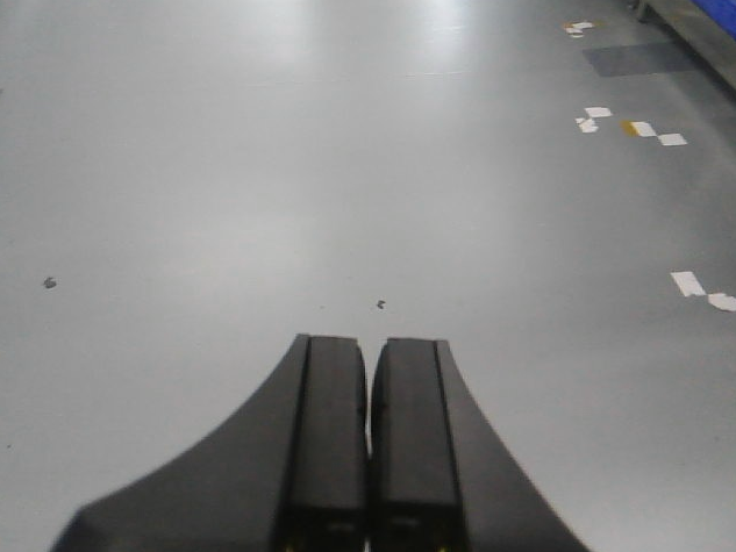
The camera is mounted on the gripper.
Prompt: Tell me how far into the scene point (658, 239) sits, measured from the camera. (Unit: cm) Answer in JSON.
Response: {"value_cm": 140.6}

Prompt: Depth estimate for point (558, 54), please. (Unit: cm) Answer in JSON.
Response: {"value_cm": 198.2}

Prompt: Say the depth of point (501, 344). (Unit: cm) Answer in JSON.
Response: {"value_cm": 124.2}

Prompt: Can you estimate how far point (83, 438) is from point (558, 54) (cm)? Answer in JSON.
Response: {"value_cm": 183.9}

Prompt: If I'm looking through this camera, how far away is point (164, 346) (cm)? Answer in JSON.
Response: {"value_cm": 126.1}

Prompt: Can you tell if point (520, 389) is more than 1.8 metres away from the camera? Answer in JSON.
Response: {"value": false}

